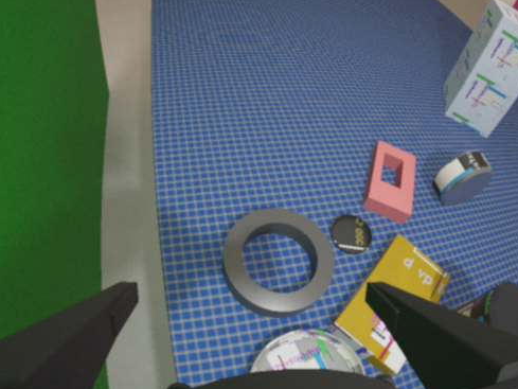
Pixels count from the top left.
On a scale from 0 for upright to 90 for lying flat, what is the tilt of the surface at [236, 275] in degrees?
90°.

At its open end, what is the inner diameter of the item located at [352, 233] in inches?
1.9 inches.

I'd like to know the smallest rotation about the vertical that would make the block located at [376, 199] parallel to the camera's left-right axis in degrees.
70°.

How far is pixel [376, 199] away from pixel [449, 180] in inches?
4.0 inches.

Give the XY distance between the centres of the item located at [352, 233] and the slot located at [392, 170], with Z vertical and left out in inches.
4.4 inches.

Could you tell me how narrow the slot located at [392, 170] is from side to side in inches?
1.1 inches.

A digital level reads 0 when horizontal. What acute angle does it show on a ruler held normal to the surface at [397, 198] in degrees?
90°.

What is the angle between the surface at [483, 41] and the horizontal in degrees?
89°.

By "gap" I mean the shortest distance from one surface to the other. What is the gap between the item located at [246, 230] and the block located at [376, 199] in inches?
3.2 inches.

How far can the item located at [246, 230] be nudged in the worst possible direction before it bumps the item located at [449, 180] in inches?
7.1 inches.

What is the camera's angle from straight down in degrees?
36°.

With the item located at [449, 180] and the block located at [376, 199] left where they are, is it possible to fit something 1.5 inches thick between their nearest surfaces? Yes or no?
No.

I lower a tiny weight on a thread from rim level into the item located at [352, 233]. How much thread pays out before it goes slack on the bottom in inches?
0.3 inches.

